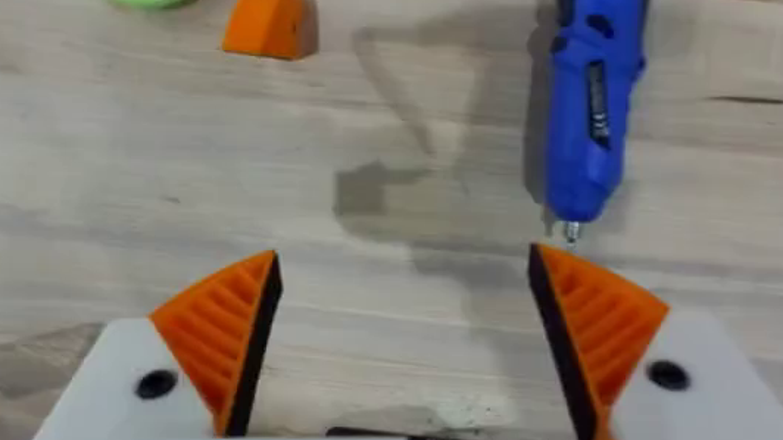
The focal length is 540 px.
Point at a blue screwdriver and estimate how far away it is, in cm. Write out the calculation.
Pixel: (598, 53)
Edge pixels: (550, 104), (627, 109)
Span in the image = √((627 − 550)² + (109 − 104)²) = 77 px
Actual span ≈ 4.3 cm
Depth = focal length × actual span ÷ span in the image = 540 × 4.3 ÷ 77 = 30.2 cm
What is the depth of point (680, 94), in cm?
34.5
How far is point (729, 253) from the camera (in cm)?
37.4
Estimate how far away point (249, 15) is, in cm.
26.9
